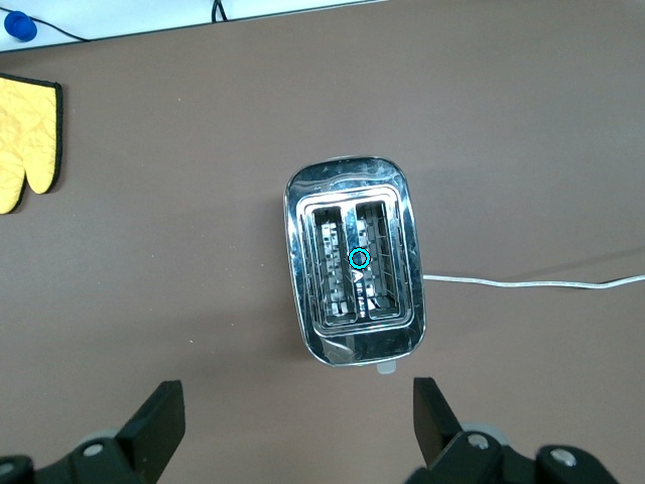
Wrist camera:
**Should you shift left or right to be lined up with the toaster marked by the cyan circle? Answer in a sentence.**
Compared with the jaws, the toaster marked by the cyan circle is off to the right.

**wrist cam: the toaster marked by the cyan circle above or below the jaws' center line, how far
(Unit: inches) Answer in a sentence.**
The up/down move of the end effector in its own frame that lines it up with the toaster marked by the cyan circle is 0.3 inches up.

